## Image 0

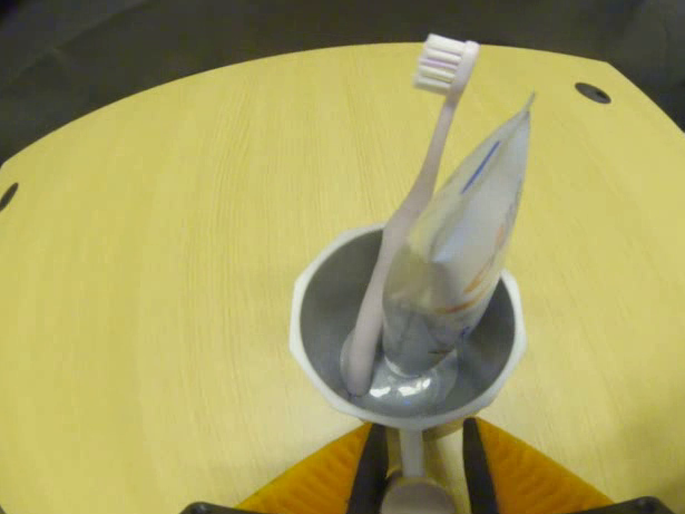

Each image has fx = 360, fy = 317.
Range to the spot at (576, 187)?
Its depth is about 0.280 meters.
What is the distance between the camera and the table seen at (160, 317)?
0.253 meters or so.
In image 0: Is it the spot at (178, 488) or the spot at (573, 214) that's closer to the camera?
The closer one is the spot at (178, 488).
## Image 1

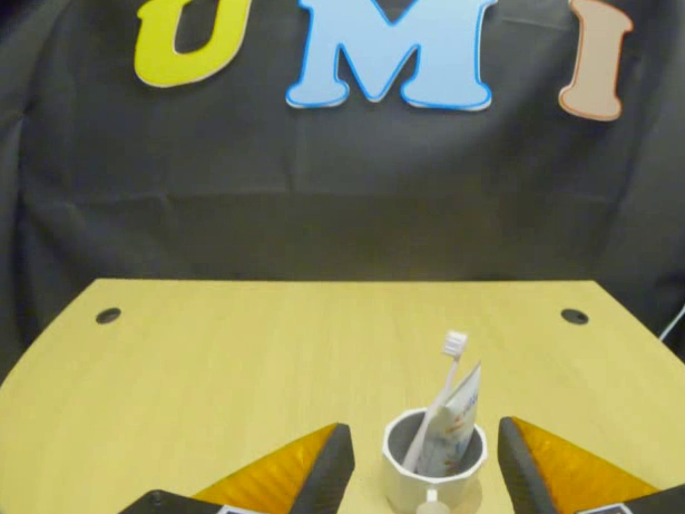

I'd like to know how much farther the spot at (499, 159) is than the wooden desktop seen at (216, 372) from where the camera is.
Looks like 0.100 meters.
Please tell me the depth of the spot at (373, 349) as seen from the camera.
I'd estimate 0.512 meters.
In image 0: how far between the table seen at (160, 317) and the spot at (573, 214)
approx 0.360 meters
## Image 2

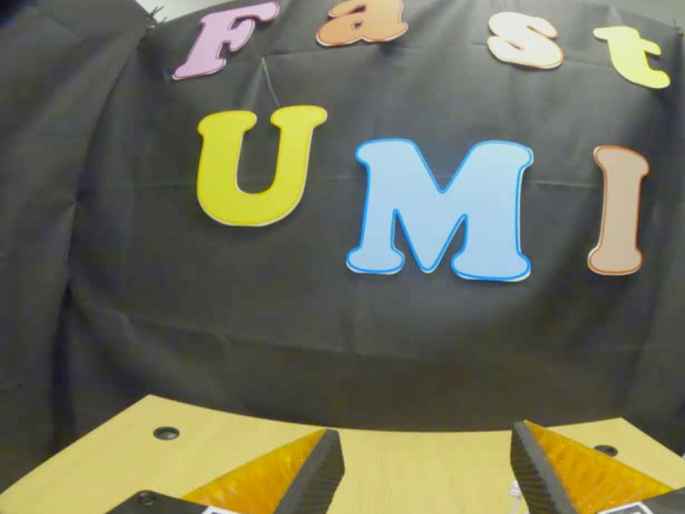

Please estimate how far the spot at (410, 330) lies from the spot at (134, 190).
My estimate is 0.729 meters.
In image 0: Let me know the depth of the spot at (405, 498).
The camera is 0.103 meters from the spot at (405, 498).
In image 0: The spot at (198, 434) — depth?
Its depth is about 0.203 meters.
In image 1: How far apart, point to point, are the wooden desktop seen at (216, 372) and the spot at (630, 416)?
About 0.582 meters, straight-line.
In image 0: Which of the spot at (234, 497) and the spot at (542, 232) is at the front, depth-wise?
Pretty sure it's the spot at (234, 497).
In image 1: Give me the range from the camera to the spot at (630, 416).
About 0.316 meters from the camera.
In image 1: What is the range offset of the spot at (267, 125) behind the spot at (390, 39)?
It's 0.106 meters deeper.
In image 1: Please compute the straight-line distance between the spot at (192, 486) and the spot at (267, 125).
Roughly 0.602 meters.
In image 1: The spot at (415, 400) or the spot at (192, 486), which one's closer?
The spot at (192, 486) sits closer.
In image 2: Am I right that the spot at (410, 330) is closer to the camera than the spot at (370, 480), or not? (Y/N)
N
